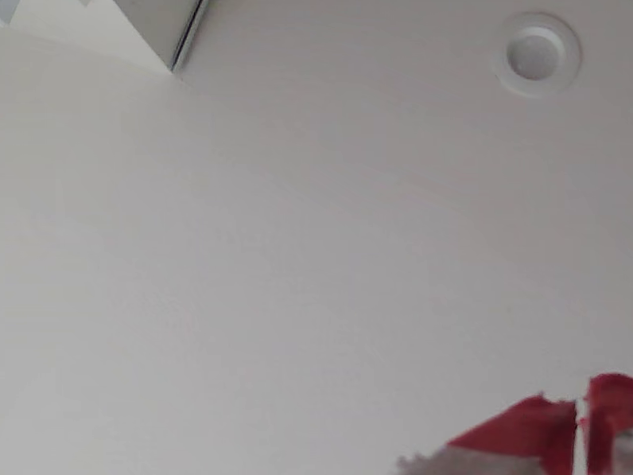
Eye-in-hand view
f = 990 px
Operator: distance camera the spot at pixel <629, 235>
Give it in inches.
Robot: 14.9
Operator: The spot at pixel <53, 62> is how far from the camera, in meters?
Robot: 0.442
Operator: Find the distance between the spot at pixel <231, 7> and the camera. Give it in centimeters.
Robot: 42.8
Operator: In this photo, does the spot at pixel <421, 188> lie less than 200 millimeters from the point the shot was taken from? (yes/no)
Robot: no
